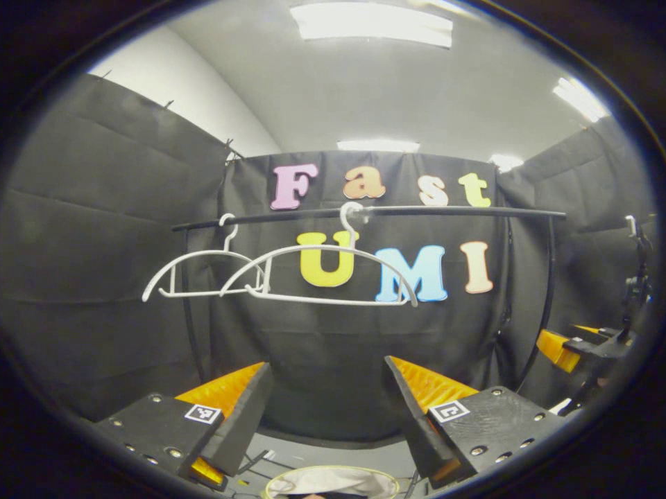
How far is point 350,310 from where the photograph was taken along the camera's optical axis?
998 millimetres

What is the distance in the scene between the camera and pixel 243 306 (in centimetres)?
104.0

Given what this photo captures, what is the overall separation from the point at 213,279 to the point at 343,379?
91.2 centimetres

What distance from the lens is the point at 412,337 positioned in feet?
3.06

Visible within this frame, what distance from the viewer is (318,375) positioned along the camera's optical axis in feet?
3.08

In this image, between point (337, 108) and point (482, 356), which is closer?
point (482, 356)

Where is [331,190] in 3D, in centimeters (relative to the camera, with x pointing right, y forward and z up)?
(-0.8, 123.8, 38.9)

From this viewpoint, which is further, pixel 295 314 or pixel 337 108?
pixel 337 108

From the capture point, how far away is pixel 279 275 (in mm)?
1097

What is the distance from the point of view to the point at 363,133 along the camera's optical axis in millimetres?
2687

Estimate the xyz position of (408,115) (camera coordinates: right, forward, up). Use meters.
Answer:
(0.953, 2.162, 1.891)

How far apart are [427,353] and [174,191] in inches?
62.86

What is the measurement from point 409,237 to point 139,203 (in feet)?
4.29

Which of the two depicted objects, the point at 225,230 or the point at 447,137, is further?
the point at 447,137

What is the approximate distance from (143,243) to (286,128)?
2.80 meters

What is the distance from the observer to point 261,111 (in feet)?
7.54

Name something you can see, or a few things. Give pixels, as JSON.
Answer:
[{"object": "hamper", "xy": [331, 478]}, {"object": "rail", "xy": [408, 212]}]

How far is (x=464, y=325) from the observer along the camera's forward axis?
2.958ft
